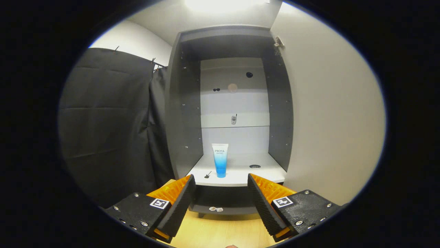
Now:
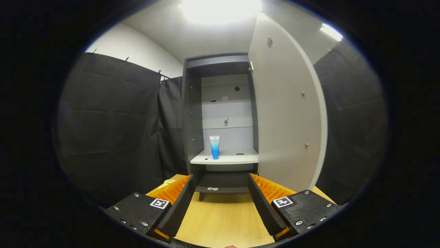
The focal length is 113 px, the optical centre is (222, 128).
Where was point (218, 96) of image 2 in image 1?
[224, 84]
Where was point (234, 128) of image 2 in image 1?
[245, 128]
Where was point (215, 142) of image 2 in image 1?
[221, 153]
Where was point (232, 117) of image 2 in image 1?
[242, 113]
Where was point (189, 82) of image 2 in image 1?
[183, 60]
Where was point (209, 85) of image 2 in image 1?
[210, 70]
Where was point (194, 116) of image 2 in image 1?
[189, 110]
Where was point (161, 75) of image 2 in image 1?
[155, 64]
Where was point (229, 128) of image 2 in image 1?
[237, 127]
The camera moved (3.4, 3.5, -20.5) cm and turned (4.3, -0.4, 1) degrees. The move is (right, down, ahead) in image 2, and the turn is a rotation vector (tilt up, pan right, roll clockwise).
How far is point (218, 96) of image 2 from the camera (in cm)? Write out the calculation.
Same point in image 1: (224, 84)
Lens distortion: too large to triangulate
Depth ≈ 75.4 cm
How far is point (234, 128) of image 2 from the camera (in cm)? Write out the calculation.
Same point in image 1: (245, 128)
Lens distortion: small
Without the rotation = (245, 128) rotated by (-4.3, 0.4, -1) degrees = (246, 136)
Disparity in x = 246 - 234 = 12 px
Pixels from centre = 246 - 222 = 24 px
Depth = (focal length * move right - pixels from centre * move ahead) / disparity = (113 * 3.4 - 24 * (-20.5)) / 12 = (384.2 - (-492)) / 12 = 876.2 / 12 = 73.0 cm
